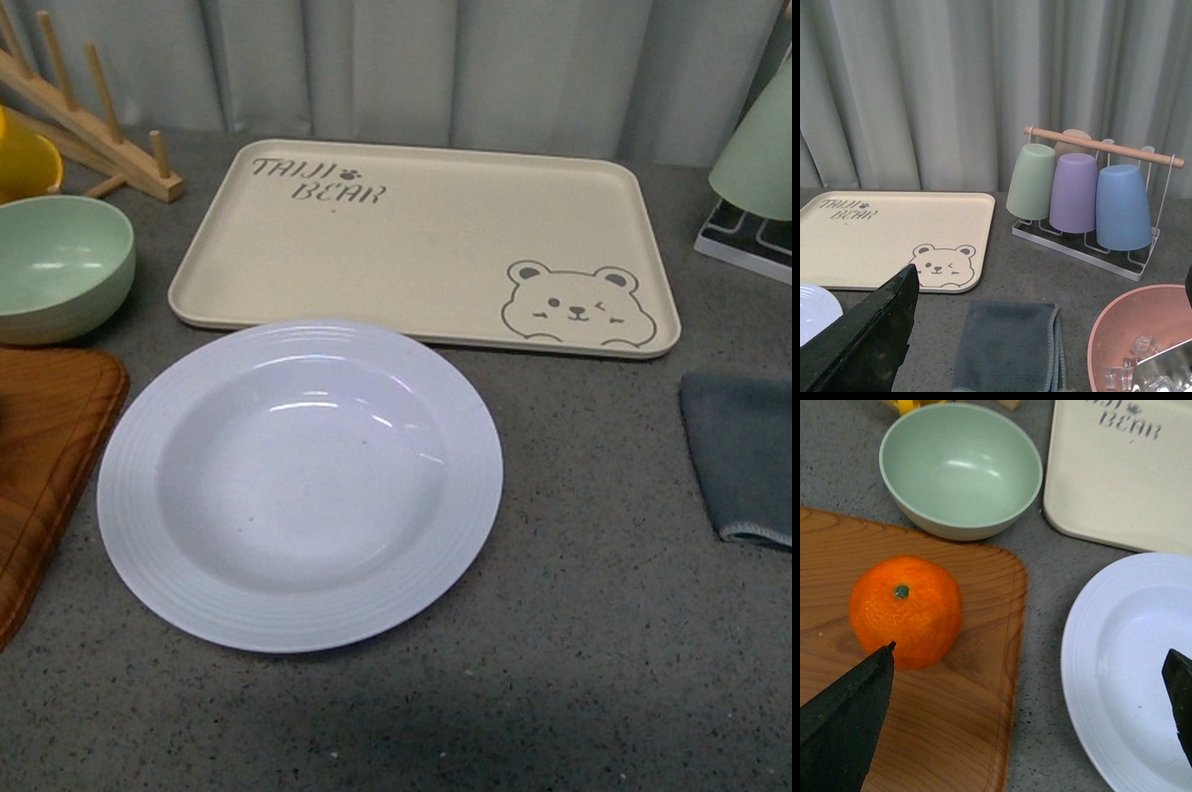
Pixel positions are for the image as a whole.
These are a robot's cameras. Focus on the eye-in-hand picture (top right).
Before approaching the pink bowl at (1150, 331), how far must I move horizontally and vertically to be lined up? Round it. 13 cm to the right / 23 cm down
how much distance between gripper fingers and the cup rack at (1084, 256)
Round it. about 44 cm
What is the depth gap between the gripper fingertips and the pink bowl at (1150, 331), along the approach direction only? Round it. about 16 cm
